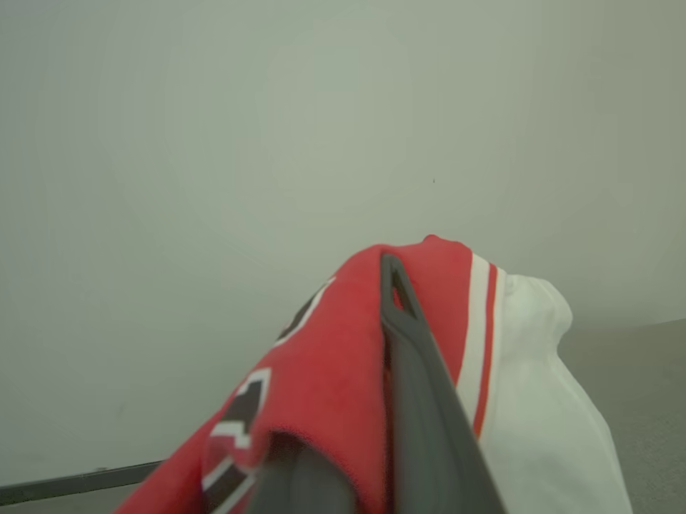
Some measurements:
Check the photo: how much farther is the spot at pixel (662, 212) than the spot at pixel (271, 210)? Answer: approx. 12.1 cm
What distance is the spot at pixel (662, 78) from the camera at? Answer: approx. 56.3 cm
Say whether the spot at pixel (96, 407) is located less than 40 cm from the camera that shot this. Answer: nope
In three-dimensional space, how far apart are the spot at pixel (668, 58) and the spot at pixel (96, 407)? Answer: approx. 105.8 cm
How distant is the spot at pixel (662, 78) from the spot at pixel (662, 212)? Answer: approx. 24.6 cm
